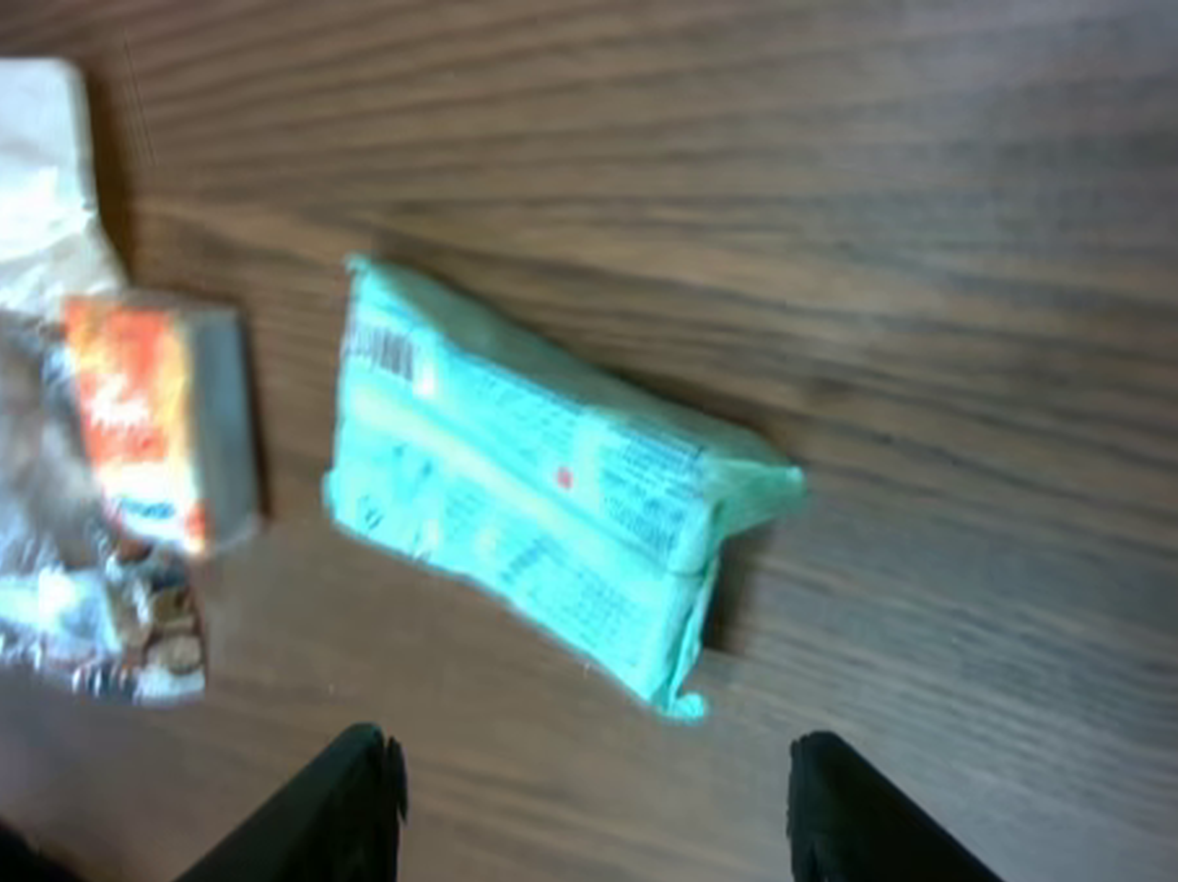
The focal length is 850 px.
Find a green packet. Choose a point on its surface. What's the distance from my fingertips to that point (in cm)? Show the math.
Where the fingertips would meet: at (611, 772), depth ≈ 9.5 cm
Green packet: at (525, 476), depth ≈ 18.3 cm
Forward = object depth - fingertip depth = 18.3 - 9.5 = 8.8 cm
Right of the fingertips ≈ -1.9 cm
Down from the fingertips ≈ -3.2 cm
Distance = √(forward² + right² + down²) = √(8.8² + (-1.9)² + (-3.2)²) = 9.6 cm
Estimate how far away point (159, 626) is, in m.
0.307
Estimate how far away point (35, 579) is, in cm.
28.4
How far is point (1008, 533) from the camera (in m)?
0.164
